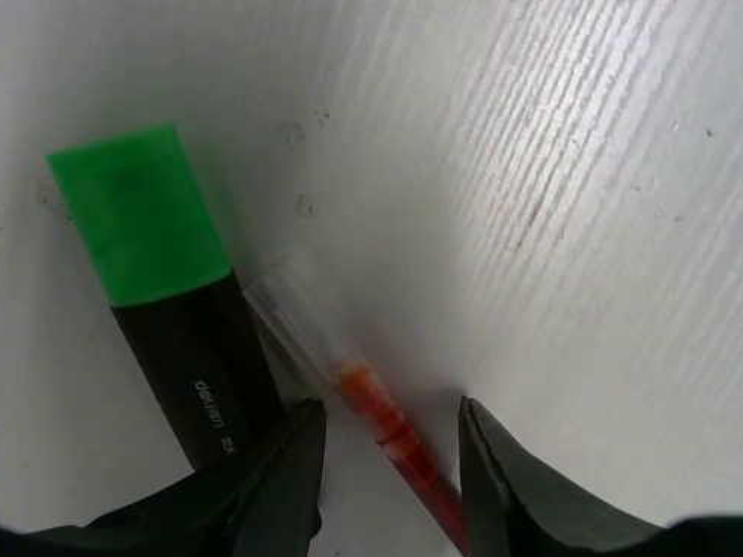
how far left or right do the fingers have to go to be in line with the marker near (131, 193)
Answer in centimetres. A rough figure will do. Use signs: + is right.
-5
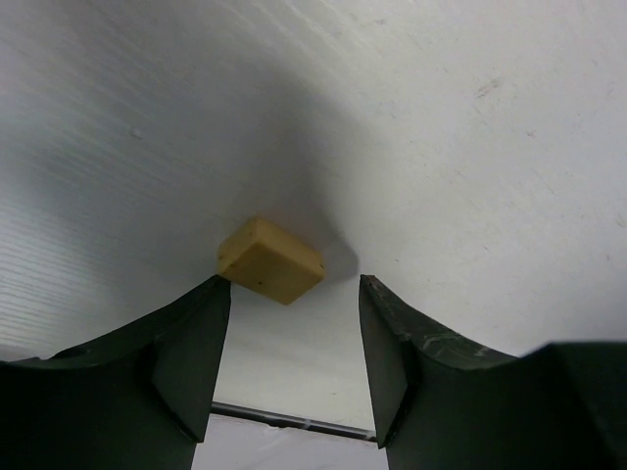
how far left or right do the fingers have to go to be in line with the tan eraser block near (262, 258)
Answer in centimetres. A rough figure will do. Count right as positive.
-1
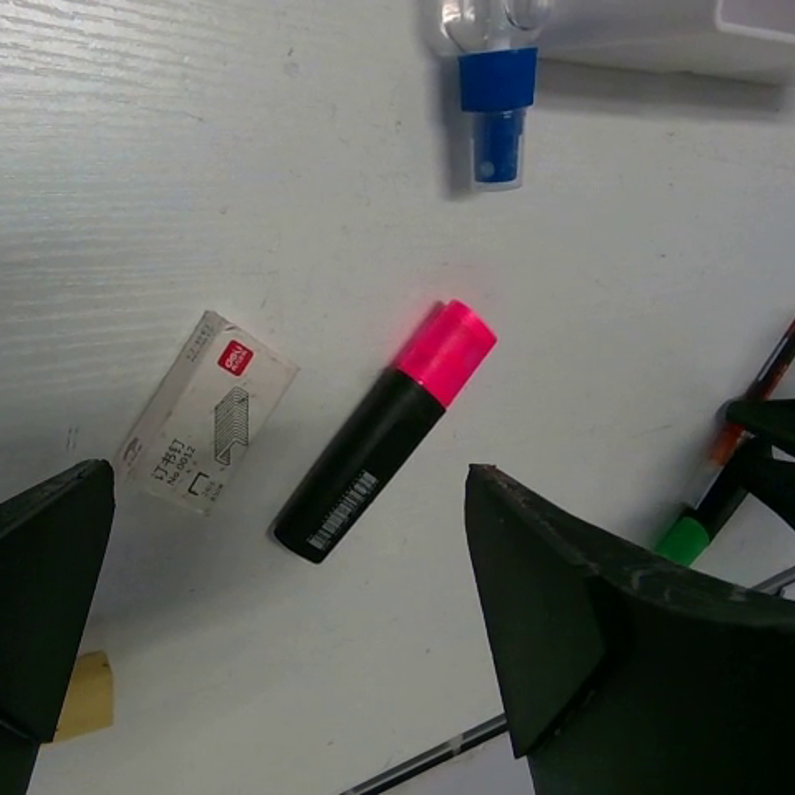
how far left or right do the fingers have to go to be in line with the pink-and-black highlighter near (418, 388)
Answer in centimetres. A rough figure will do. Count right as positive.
4
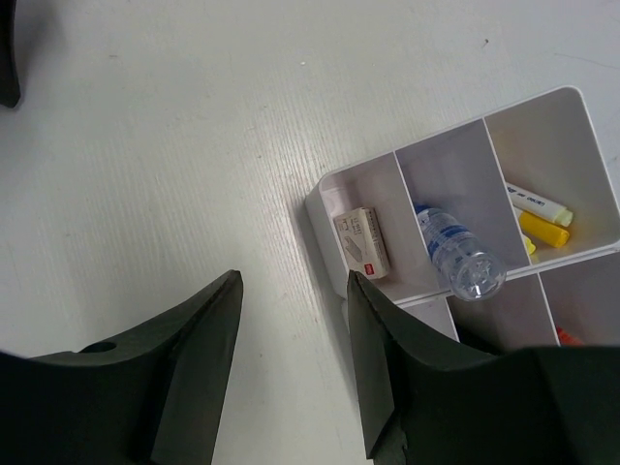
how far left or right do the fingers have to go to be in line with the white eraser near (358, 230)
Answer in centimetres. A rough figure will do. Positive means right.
4
